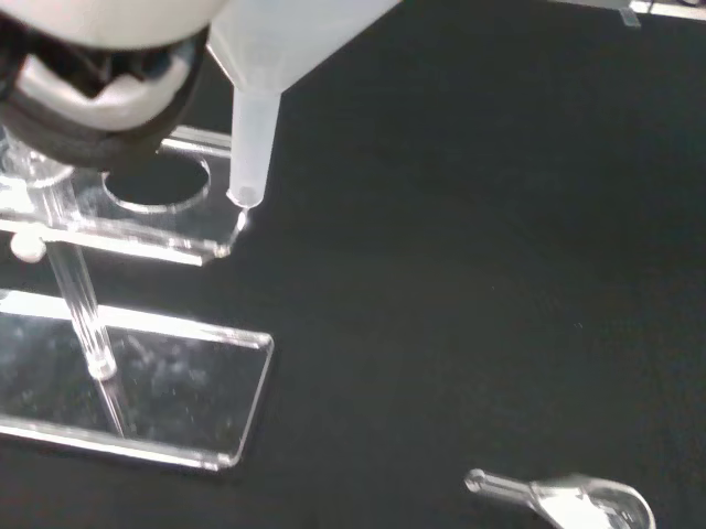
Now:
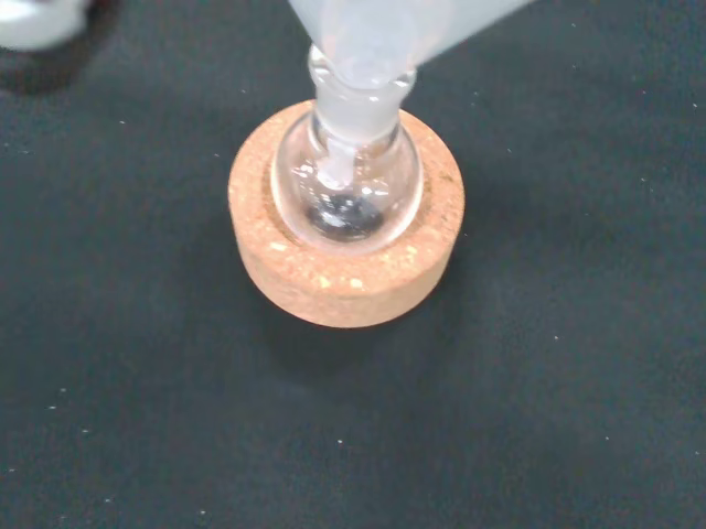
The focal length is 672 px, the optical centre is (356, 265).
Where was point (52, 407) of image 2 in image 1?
out of view
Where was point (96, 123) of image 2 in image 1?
out of view
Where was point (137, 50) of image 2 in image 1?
out of view
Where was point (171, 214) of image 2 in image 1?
out of view
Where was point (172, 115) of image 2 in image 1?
out of view
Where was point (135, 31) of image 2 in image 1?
out of view
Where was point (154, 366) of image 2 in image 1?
out of view
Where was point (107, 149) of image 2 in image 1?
out of view
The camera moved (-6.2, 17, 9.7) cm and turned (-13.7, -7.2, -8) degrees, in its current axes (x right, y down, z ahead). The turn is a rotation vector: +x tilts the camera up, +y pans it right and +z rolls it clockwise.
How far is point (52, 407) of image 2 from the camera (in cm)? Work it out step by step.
Match in image 1: out of view, so can't triangulate
Depth by eye ≈ 21.3 cm
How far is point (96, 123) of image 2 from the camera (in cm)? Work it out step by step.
Match in image 1: out of view, so can't triangulate
Depth by eye ≈ 26.3 cm
